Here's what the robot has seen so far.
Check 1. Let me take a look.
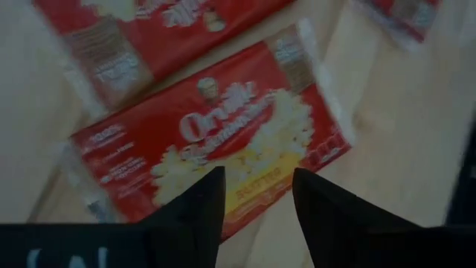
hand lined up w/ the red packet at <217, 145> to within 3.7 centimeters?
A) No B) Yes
B
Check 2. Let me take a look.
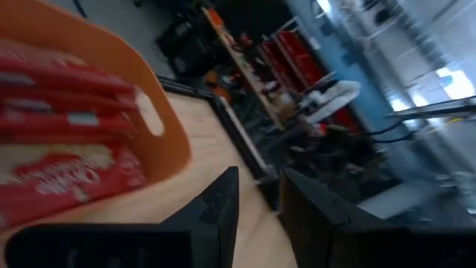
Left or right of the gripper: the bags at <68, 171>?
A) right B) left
B
